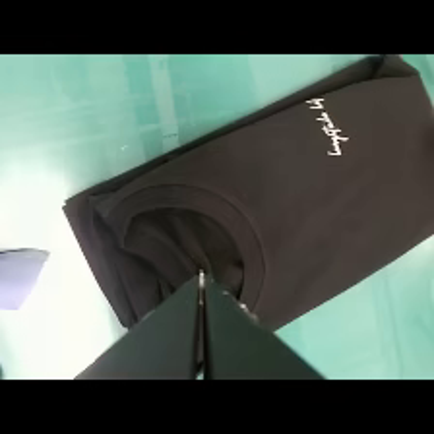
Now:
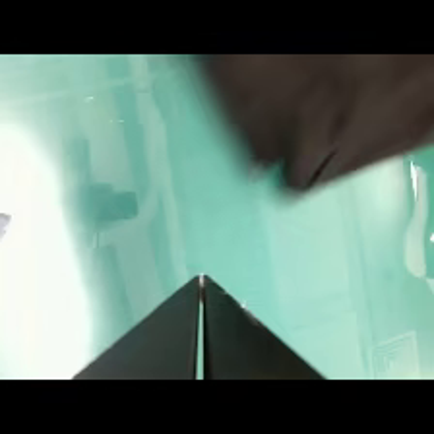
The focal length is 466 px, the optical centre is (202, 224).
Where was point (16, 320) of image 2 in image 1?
[49, 352]
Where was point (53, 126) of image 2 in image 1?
[91, 172]
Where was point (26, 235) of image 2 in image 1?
[62, 271]
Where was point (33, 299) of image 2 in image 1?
[66, 332]
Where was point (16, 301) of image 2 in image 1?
[50, 333]
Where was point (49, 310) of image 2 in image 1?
[80, 344]
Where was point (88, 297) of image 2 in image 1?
[117, 332]
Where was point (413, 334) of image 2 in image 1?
out of view
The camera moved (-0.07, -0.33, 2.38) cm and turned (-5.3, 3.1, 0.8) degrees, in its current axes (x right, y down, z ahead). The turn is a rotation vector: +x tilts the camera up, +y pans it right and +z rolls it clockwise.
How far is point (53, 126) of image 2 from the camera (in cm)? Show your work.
Same point in image 1: (91, 172)
Lens distortion: small
With the camera's turn undone = (91, 172) rotated by (5.3, -3.1, -0.8) degrees = (61, 128)
Disparity in x = 61 - 53 = 8 px, too small to triangulate
Estimated depth ≈ 39.1 cm
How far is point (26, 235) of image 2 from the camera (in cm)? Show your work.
Same point in image 1: (62, 271)
Lens distortion: small
With the camera's turn undone = (62, 271) rotated by (5.3, -3.1, -0.8) degrees = (35, 230)
Disparity in x = 35 - 26 = 9 px, too small to triangulate
Estimated depth ≈ 38.9 cm
